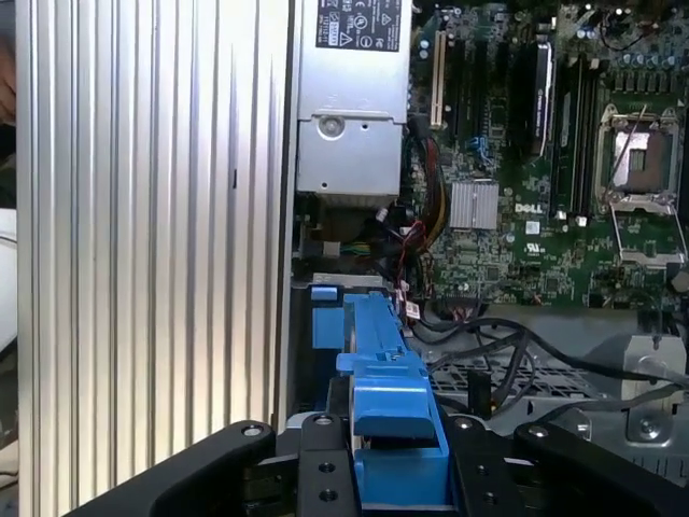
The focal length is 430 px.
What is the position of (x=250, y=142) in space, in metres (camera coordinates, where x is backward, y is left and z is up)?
(-0.446, 0.098, 0.128)

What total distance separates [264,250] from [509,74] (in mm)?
300

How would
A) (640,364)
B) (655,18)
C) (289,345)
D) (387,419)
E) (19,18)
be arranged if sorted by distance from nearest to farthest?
1. (387,419)
2. (289,345)
3. (640,364)
4. (655,18)
5. (19,18)

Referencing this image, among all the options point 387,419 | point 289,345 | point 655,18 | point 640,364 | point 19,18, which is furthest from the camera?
point 19,18

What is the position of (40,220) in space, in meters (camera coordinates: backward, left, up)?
(-0.466, 0.336, 0.049)

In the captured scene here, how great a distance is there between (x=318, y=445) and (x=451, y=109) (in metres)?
0.38

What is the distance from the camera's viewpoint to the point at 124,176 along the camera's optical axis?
0.45 metres

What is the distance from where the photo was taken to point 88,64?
44.1 centimetres

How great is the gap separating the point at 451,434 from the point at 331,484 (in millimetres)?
35

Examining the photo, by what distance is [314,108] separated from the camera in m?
0.26

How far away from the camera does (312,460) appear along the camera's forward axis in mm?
89

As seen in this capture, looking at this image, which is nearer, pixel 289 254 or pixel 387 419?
pixel 387 419

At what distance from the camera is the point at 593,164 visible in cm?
40.8

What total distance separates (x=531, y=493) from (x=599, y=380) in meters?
0.31

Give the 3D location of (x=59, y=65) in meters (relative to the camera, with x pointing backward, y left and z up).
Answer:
(-0.444, 0.300, 0.210)

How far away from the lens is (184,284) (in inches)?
17.81

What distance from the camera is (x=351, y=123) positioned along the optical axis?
10.45 inches

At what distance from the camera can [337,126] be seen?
10.48 inches

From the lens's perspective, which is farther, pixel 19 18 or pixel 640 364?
pixel 19 18

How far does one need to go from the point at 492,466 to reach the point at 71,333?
0.50 meters

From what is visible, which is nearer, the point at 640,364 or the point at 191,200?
the point at 640,364

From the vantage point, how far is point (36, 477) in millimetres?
462

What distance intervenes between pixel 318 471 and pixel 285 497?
2.4cm
